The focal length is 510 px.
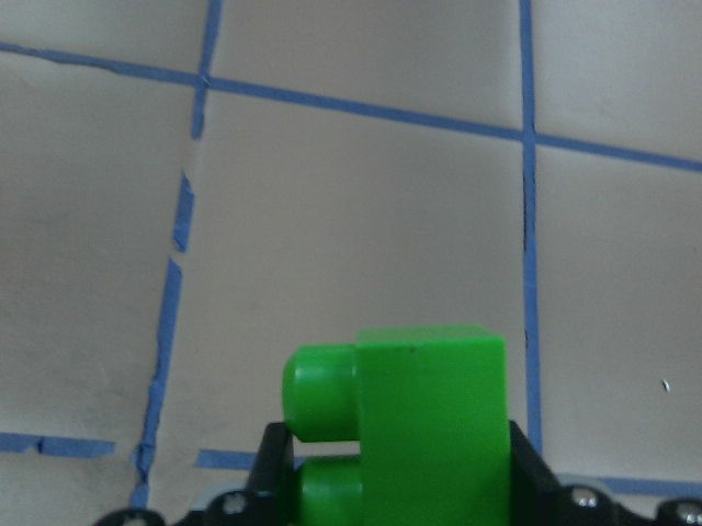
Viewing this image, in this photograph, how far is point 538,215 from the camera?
0.373m

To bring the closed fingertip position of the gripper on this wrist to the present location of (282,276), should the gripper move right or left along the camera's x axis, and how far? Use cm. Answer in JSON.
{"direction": "left", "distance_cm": 5.8}

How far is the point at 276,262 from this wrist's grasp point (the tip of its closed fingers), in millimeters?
191

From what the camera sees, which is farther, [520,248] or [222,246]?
[520,248]

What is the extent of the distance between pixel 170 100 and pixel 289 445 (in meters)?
0.277

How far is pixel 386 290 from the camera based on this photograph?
0.340 m

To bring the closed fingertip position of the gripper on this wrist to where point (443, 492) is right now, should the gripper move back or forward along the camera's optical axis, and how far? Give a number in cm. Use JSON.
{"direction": "back", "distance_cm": 3.0}

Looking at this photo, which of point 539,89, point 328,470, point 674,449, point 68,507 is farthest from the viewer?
point 539,89

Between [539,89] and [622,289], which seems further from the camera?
[539,89]

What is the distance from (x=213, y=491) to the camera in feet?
0.962

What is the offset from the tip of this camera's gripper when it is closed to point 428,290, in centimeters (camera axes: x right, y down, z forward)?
(3.9, -3.9, 18.5)

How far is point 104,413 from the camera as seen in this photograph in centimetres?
29.4

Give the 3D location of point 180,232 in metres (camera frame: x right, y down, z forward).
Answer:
(-0.110, -0.019, 0.325)

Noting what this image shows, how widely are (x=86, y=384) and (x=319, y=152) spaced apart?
206 millimetres

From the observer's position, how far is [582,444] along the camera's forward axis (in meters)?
0.338

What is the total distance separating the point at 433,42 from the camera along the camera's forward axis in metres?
0.391

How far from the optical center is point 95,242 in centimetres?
31.5

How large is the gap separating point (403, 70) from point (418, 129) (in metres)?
0.049

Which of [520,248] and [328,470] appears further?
[520,248]

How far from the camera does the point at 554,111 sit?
396mm

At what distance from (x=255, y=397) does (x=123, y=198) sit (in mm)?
150

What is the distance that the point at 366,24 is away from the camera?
1.260 ft

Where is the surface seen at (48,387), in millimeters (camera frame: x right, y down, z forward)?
(-175, 72, 292)

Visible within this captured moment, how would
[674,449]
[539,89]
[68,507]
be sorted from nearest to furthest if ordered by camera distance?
1. [68,507]
2. [674,449]
3. [539,89]

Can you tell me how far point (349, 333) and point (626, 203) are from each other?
0.237m

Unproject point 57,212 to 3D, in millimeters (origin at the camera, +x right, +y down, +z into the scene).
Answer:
(-183, -32, 315)

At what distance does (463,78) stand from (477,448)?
324 mm
